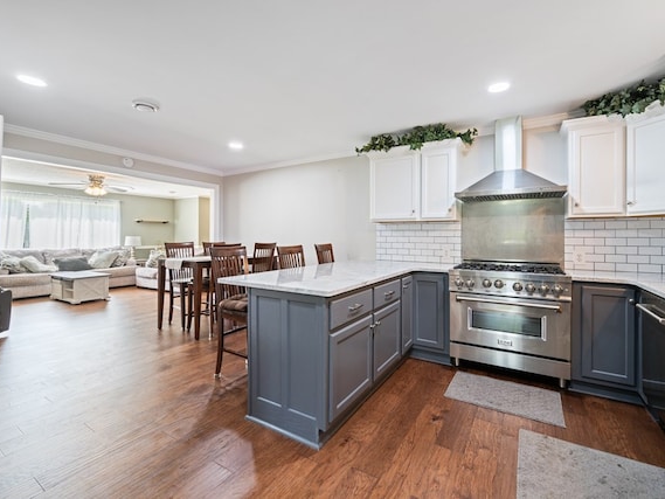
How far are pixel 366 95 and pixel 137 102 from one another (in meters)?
2.05

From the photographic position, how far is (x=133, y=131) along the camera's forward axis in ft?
12.1

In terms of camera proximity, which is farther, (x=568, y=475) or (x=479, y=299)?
(x=479, y=299)

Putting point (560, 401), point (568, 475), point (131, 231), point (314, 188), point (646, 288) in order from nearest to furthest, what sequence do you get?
point (568, 475) < point (646, 288) < point (560, 401) < point (314, 188) < point (131, 231)

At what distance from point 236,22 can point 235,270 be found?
6.90 ft

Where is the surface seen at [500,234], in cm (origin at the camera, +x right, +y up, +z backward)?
(179, 16, -318)

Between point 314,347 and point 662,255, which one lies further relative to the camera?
point 662,255

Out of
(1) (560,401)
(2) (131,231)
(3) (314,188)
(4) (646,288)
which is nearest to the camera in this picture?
(4) (646,288)

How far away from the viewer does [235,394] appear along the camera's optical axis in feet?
8.24

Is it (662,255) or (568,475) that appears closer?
(568,475)

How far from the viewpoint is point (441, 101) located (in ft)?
8.89

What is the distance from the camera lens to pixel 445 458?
68.2 inches

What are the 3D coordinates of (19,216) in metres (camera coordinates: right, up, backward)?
(-7.37, 0.77, -7.68)

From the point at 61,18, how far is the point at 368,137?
2.76m

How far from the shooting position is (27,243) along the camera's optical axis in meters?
7.84

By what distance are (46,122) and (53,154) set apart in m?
0.62

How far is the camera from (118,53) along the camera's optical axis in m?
2.11

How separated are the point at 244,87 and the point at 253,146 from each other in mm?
1721

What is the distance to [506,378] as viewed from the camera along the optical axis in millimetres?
2717

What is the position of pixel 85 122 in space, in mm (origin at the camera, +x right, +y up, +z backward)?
(-2592, 1345, -3398)

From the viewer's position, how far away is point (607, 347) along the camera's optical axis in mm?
2305

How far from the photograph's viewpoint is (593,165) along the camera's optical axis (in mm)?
2549

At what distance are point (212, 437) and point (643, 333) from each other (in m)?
3.02
